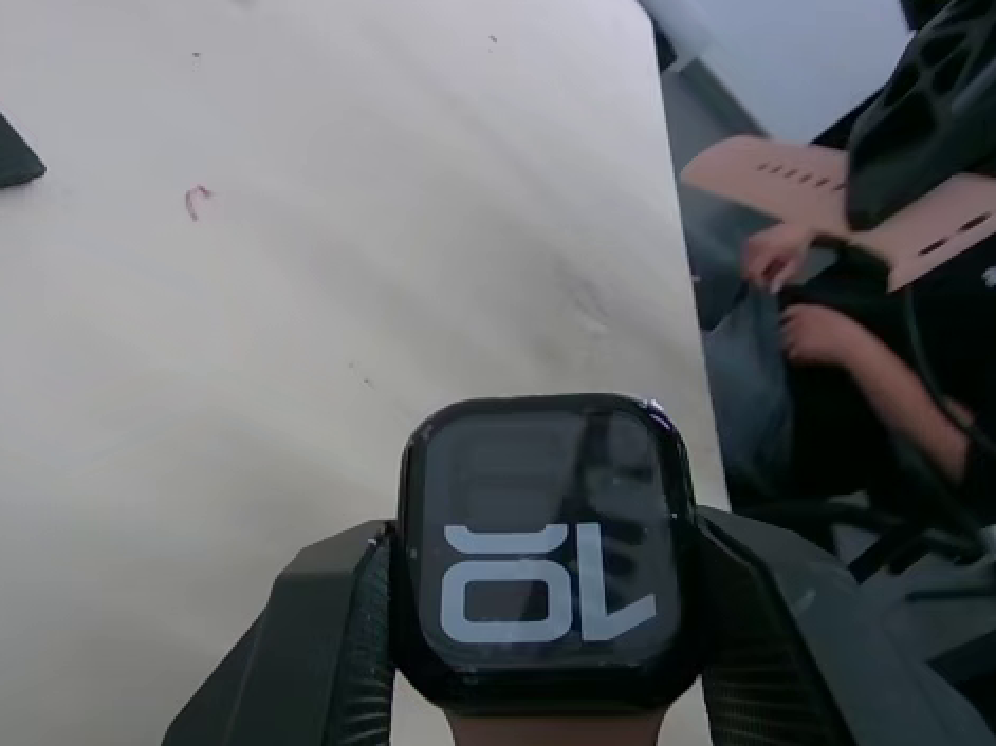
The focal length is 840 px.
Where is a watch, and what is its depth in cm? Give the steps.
Location: (542, 599)
Edge pixels: (411, 681), (692, 681)
Size in pixels = 692 - 411 = 281 px
Physical size: about 2.8 cm
Distance from the camera = focal length * physical size / size in pixels = 840 * 2.8 / 281 = 8.4 cm
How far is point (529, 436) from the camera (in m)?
0.10
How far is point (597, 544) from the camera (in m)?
0.09
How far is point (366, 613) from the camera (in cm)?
7.9
